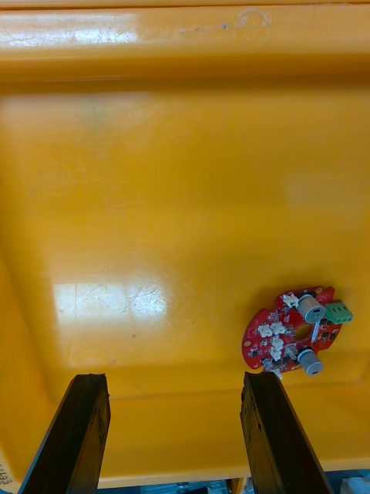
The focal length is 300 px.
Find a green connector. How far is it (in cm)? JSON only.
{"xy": [338, 312], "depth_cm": 23.2}
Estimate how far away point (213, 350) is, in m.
0.258
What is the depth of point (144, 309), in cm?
23.4
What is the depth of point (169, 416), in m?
0.273
